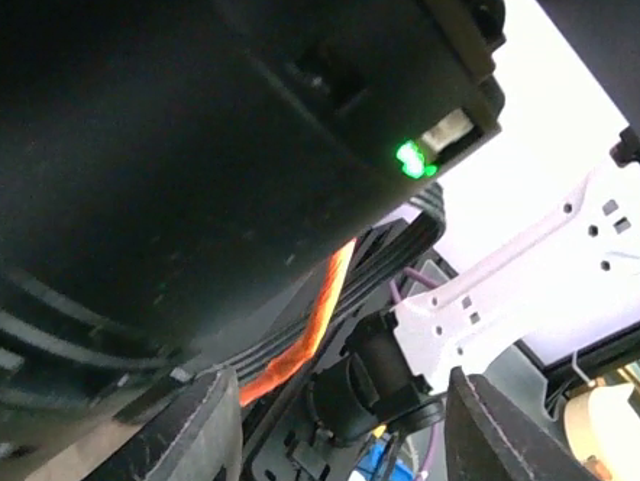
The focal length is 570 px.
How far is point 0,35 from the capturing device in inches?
1.78

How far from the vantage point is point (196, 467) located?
0.073m

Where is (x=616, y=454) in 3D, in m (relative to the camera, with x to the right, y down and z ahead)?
(0.342, 0.246, 0.657)

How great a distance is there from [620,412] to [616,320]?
114 mm

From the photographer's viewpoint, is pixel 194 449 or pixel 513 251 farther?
pixel 513 251

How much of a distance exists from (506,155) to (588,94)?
0.112 meters

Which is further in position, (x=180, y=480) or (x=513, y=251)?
(x=513, y=251)

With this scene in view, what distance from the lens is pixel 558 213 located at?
0.997 ft

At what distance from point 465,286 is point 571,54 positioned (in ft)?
1.160

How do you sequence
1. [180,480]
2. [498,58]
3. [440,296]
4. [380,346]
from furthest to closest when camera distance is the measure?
[498,58], [380,346], [440,296], [180,480]

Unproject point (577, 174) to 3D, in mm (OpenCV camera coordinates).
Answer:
(291, -75, 631)

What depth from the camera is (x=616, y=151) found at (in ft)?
0.900

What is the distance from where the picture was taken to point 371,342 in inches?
16.38

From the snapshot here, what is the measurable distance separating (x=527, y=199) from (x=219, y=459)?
64.6 cm

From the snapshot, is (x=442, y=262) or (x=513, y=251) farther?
(x=442, y=262)

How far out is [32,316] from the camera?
0.196 feet

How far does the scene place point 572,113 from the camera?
1.971 ft

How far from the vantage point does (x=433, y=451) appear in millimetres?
557

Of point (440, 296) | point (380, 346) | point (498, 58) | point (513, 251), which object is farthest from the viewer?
point (498, 58)

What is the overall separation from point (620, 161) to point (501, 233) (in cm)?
44.1

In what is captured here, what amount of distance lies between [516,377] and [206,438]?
0.692 m

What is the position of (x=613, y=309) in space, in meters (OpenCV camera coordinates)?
(0.359, 0.084, 0.688)

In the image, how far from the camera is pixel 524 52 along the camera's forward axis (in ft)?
1.941
